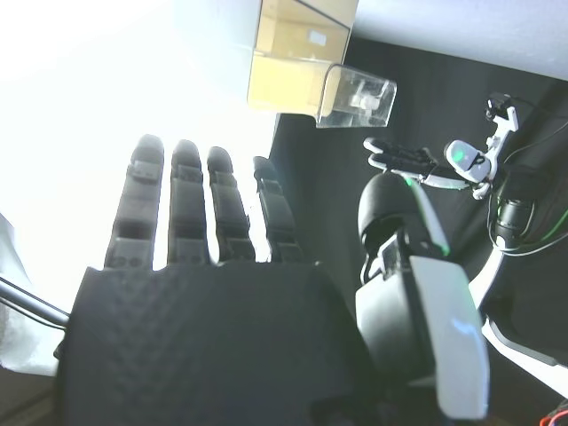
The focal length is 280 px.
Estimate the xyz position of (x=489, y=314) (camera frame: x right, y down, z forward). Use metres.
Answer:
(0.391, 0.164, 0.525)

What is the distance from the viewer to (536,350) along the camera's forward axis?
16.89 inches

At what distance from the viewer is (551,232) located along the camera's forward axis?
1.520 feet

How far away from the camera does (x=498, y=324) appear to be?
50.6 cm

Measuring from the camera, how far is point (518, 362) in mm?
443

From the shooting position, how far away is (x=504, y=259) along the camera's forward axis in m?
0.498

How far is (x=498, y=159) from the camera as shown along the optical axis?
0.443 metres

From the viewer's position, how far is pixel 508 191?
0.447 meters

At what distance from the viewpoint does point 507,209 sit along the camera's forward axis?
467 millimetres

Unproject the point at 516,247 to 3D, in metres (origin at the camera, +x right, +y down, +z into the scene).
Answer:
(0.406, 0.032, 0.480)

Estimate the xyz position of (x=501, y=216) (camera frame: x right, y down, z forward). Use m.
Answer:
(0.379, -0.022, 0.481)

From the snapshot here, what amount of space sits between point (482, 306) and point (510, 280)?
0.235 feet

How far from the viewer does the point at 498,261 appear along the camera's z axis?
503mm
